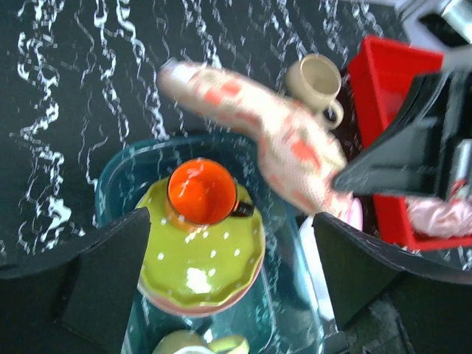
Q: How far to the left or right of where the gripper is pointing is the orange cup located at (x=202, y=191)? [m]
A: Looks like 0.052 m to the left.
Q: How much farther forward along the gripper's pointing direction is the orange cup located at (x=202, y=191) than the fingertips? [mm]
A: The orange cup located at (x=202, y=191): 188 mm.
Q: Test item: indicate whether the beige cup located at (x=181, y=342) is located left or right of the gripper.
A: Left, I think.
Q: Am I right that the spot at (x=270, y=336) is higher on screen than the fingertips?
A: No.
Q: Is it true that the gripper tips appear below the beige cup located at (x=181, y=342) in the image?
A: No.
